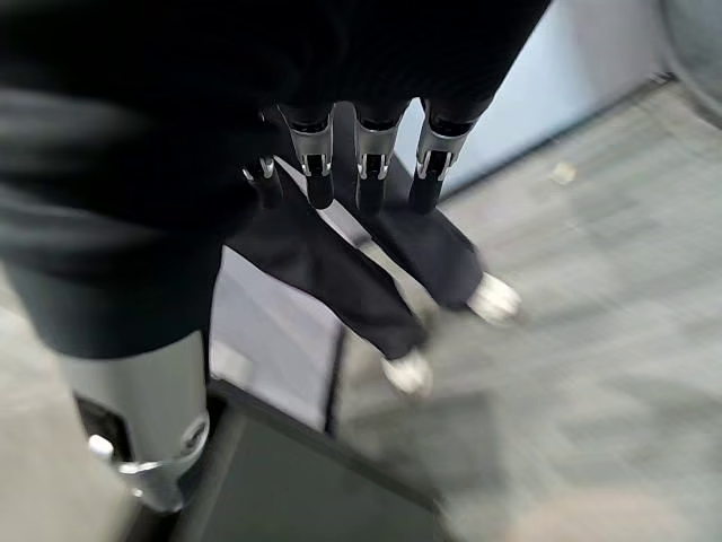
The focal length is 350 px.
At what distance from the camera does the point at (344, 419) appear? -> Estimated at 103.2cm.
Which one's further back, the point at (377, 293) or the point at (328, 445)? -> The point at (377, 293) is further.
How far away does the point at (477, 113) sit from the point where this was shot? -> It's about 8.7cm away.
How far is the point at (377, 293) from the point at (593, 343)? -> Just about 45.0cm.
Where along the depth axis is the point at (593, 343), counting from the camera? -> 70.2cm, roughly.
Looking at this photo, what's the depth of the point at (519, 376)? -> It's 76.1cm away.
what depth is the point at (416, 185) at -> About 17.3cm.
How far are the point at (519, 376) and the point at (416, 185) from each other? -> roughly 72.0cm
